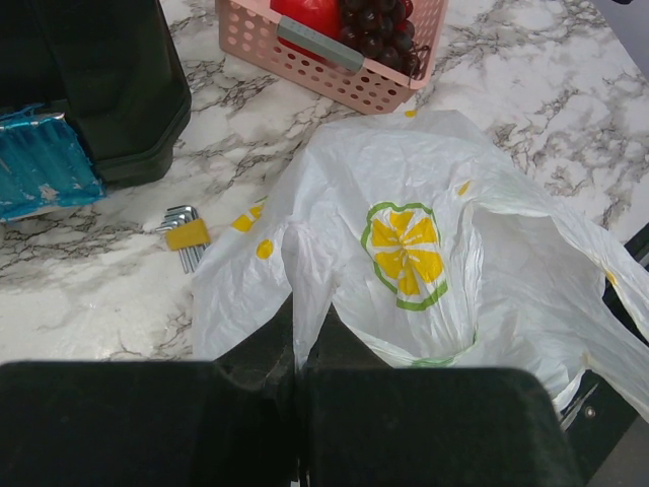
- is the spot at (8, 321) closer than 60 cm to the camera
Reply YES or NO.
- YES.
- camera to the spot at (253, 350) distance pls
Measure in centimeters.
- 8.9 cm.
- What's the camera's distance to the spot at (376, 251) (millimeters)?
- 218 mm.
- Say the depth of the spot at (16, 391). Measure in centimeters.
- 3.3 cm.
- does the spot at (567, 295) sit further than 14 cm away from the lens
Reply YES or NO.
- YES.
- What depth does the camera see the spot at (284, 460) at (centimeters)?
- 6.9 cm.
